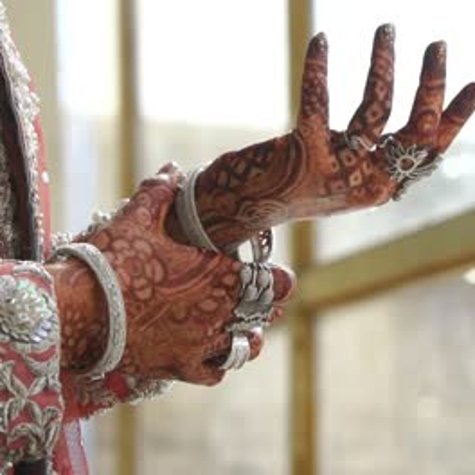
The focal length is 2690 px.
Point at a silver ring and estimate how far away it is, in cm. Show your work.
Position in the image: (407, 164)
Edges: (382, 144), (429, 175)
Span in the image = √((429 − 382)² + (175 − 144)²) = 56 px
True span ≈ 2.8 cm
Depth = focal length × true span / span in the image = 2690 × 2.8 / 56 = 134.5 cm
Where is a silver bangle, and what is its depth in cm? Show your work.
Position in the image: (110, 301)
Edges: (89, 245), (116, 366)
Span in the image = √((116 − 89)² + (366 − 245)²) = 124 px
True span ≈ 6.2 cm
Depth = focal length × true span / span in the image = 2690 × 6.2 / 124 = 134.5 cm
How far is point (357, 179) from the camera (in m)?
1.37
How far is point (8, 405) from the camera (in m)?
1.32
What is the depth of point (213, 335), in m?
1.38
